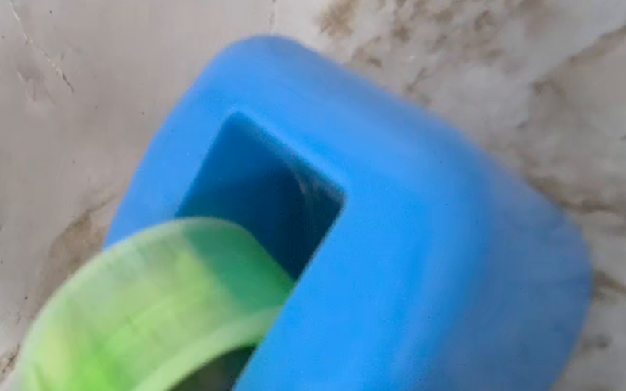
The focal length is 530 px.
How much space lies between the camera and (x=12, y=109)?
0.213 m

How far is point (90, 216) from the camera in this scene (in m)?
0.168

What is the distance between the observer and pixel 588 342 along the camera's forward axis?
87mm

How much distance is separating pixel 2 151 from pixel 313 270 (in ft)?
0.654

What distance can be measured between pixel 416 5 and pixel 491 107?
0.092 feet

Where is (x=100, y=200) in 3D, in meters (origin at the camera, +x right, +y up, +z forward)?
(-0.068, -0.002, 0.167)

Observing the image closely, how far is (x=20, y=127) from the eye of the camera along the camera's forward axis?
0.207 meters

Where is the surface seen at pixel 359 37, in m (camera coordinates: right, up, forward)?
(0.010, 0.031, 0.127)

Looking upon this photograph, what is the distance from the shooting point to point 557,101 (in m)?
0.100

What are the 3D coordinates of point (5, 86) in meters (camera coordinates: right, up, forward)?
(-0.128, 0.041, 0.221)

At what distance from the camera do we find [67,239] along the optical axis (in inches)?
6.81

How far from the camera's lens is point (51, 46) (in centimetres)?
20.5

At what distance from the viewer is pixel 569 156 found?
0.318 ft

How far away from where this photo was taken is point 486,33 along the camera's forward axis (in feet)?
0.364
